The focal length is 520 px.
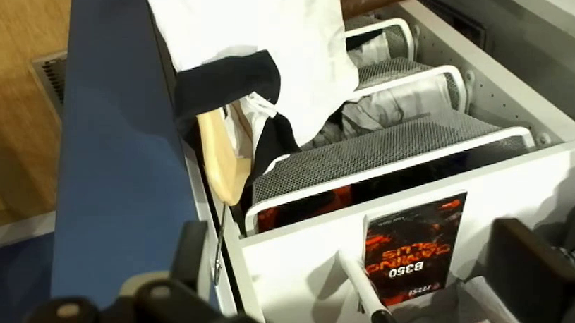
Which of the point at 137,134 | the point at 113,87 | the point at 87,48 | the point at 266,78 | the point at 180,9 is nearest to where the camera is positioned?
the point at 180,9

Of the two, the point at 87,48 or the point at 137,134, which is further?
the point at 87,48

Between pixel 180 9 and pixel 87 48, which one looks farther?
pixel 87 48

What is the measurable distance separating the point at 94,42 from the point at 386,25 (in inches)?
22.43

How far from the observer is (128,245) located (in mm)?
424

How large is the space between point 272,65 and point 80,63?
344 mm

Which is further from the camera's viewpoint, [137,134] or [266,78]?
[137,134]

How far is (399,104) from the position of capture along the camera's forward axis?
3.010 ft

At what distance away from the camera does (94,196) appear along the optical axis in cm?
47.6

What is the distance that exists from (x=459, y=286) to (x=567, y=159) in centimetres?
24.2

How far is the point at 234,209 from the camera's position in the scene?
2.323ft

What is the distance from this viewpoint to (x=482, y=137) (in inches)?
29.62

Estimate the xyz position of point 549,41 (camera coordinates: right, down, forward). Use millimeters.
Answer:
(489, -224, 1024)

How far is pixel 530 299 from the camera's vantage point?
14.3 centimetres

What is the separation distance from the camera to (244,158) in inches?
19.59

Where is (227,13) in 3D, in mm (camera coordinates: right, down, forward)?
(-49, -121, 424)

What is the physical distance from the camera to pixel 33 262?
4.716 ft

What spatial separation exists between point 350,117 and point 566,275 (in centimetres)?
80.3

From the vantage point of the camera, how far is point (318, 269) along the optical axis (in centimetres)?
70.3

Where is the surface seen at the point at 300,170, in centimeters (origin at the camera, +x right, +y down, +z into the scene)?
(1.9, 1.3, 77.2)

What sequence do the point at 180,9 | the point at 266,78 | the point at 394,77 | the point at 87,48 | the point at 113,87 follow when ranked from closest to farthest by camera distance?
the point at 180,9
the point at 266,78
the point at 113,87
the point at 87,48
the point at 394,77

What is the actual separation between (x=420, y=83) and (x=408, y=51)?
0.522ft

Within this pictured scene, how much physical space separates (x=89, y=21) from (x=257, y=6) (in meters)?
0.45
